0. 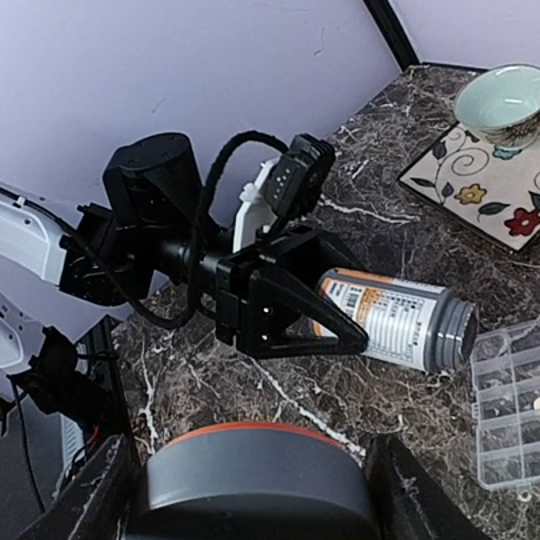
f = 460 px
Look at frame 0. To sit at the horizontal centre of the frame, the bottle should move left.
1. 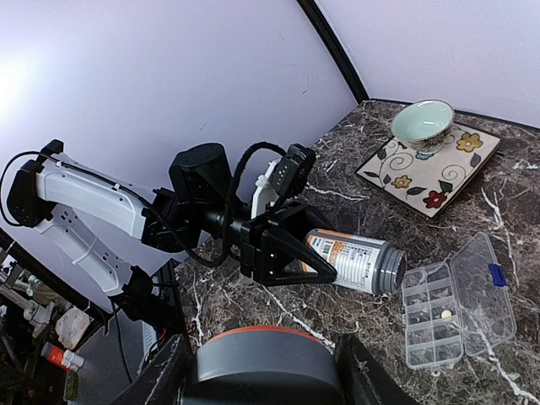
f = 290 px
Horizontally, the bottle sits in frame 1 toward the right.
